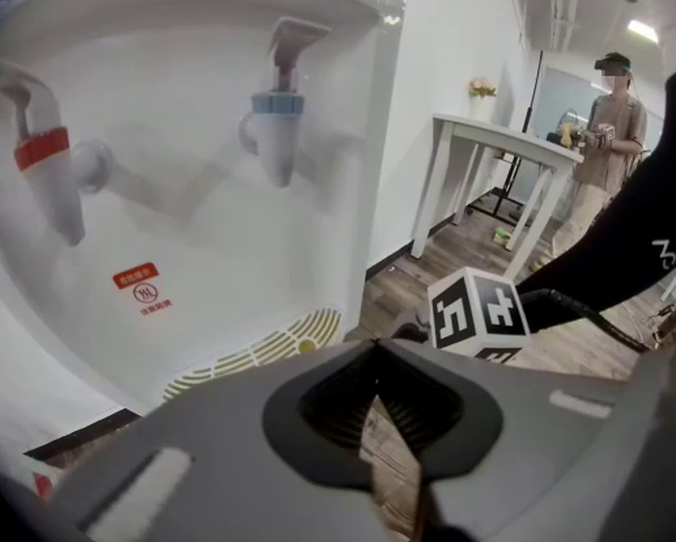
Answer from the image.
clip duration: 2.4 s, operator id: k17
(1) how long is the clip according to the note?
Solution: the clip is 2.4 seconds long.
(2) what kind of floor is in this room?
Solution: wood-look planks
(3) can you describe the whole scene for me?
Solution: a grey and black gripper is right in front of a white water dispenser with a red-ringed tap and a blue-ringed tap. behind it there's a white table with flowers by the wall, and a person in a dark cap standing in the background. a cube with black and white marker patterns is also visible near the gripper.
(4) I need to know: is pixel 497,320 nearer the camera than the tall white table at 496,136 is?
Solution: Yes.
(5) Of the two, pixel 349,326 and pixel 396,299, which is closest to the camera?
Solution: pixel 349,326
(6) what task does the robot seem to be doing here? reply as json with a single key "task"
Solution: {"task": "using or reaching toward a water dispenser"}
